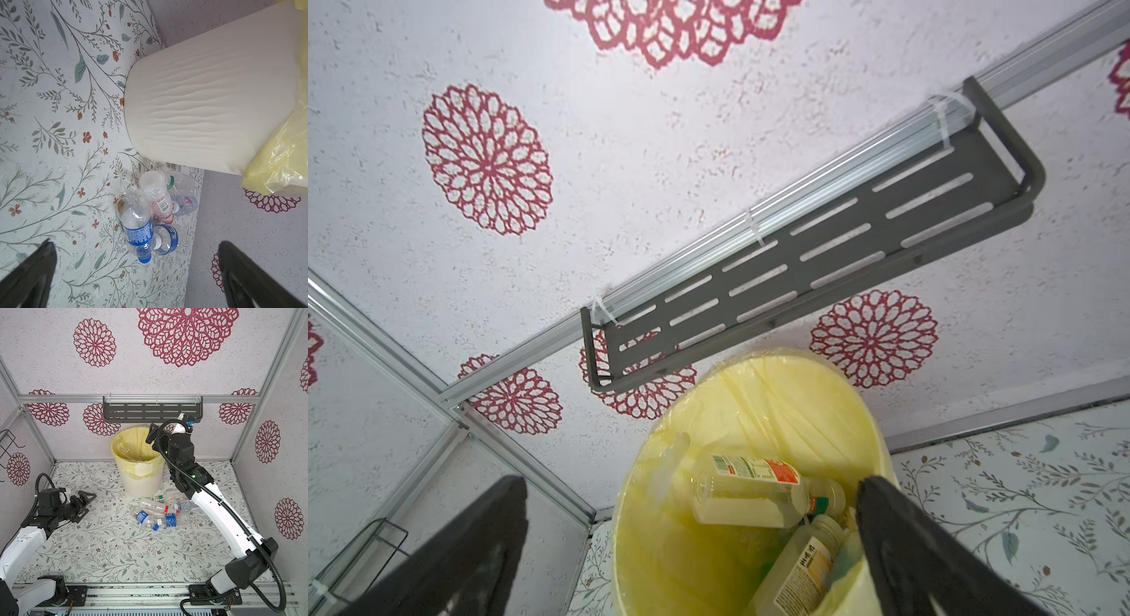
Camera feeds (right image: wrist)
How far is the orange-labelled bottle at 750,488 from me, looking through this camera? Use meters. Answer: 0.398 meters
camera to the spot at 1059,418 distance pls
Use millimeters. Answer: 485 millimeters
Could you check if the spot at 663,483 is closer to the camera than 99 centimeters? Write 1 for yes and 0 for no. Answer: 1
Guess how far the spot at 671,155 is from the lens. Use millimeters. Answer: 388 millimeters
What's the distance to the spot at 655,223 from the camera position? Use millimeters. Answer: 437 millimeters
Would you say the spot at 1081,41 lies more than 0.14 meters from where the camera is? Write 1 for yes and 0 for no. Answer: 1
